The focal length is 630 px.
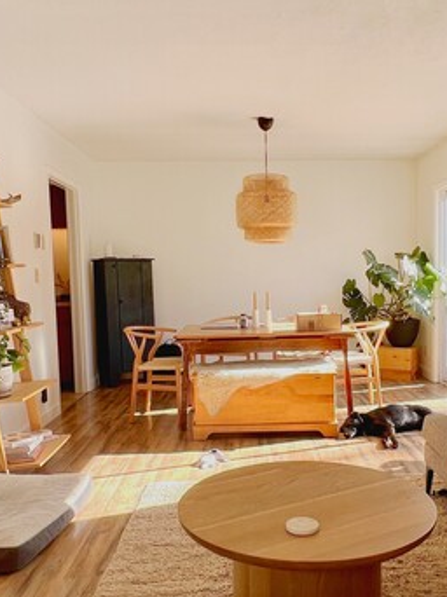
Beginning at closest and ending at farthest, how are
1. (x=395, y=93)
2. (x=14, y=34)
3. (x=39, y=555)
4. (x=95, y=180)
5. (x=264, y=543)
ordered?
1. (x=264, y=543)
2. (x=39, y=555)
3. (x=14, y=34)
4. (x=395, y=93)
5. (x=95, y=180)

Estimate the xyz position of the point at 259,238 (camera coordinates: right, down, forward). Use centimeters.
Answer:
(31, -47, 513)

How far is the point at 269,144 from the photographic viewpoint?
6386 millimetres

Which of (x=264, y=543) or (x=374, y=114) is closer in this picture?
(x=264, y=543)

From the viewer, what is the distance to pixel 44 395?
517 centimetres

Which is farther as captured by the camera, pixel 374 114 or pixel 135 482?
pixel 374 114

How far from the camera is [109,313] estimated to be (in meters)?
6.74

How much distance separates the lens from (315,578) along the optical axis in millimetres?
1774

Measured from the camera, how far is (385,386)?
245 inches

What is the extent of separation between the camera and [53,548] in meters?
2.78

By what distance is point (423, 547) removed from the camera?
8.64ft

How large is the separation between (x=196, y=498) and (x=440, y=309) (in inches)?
191

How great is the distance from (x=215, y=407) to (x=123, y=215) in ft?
11.3

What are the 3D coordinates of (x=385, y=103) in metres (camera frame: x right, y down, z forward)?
(1.25, -1.46, 4.76)

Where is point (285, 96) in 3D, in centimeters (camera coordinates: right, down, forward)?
(47, -144, 458)

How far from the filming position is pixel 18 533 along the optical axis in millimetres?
2727

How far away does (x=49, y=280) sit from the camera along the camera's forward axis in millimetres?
5263

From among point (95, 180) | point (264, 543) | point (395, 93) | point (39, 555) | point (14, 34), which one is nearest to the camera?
point (264, 543)

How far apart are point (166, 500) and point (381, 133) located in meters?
4.01

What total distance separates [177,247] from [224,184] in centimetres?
89

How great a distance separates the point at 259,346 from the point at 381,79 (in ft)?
6.57

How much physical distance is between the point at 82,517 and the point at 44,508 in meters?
0.20

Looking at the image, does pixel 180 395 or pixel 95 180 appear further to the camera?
pixel 95 180
